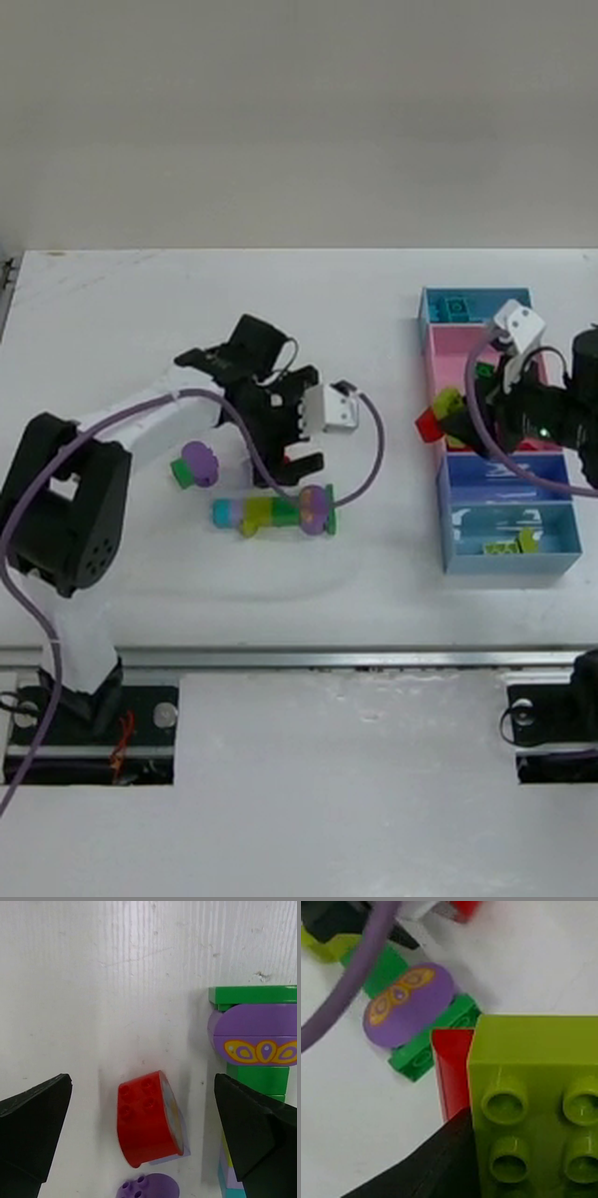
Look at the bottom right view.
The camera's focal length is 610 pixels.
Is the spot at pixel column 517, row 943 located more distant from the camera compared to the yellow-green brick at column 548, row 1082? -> Yes.
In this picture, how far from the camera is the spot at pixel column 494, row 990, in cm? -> Approx. 40.5 centimetres.
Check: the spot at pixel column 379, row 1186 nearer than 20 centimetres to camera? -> Yes.
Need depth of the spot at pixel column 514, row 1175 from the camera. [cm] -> Approx. 13.2 centimetres.
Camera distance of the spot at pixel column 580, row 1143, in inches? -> Approx. 4.9 inches.
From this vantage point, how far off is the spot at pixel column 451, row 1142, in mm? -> Approx. 117 millimetres.
